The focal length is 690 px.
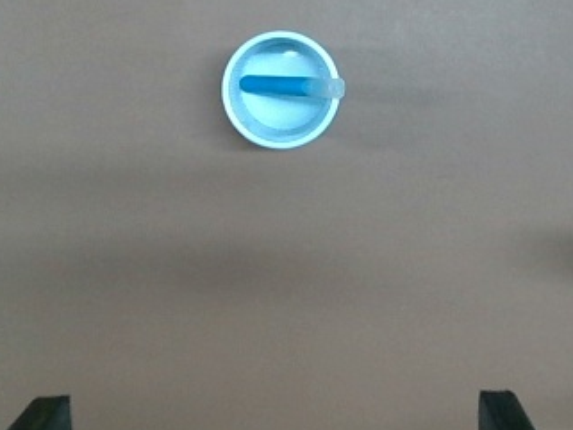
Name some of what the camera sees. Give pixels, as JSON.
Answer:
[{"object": "blue cup", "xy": [281, 125]}]

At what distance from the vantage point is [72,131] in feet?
2.08

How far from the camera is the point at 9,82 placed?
62.7 centimetres

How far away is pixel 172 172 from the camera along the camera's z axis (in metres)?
0.64

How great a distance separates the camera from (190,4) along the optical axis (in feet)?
1.99

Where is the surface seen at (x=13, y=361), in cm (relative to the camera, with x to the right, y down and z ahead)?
(-25.8, 13.7, 68.0)

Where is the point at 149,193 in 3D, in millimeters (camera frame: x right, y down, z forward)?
(-125, -21, 641)

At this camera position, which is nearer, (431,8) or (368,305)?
(431,8)

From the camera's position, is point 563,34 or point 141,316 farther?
point 141,316

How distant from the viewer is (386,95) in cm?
61.3

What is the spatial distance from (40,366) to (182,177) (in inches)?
9.03

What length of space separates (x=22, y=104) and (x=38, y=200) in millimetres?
89

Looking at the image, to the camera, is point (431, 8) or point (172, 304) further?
point (172, 304)

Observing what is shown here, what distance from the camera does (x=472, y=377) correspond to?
66.1 centimetres

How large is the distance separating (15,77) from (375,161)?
13.17 inches

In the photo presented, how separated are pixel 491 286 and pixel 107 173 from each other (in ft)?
1.21

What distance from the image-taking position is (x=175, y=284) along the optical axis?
0.66 metres

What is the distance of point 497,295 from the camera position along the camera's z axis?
644 millimetres
